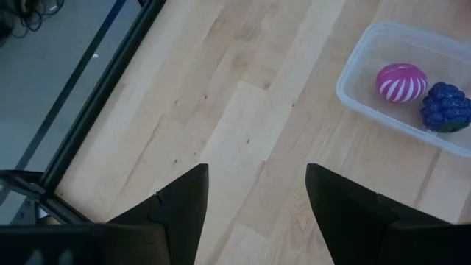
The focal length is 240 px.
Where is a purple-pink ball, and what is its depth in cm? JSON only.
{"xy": [401, 79], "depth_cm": 28.0}
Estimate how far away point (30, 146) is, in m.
1.51
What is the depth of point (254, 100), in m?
0.36
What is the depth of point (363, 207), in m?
0.07
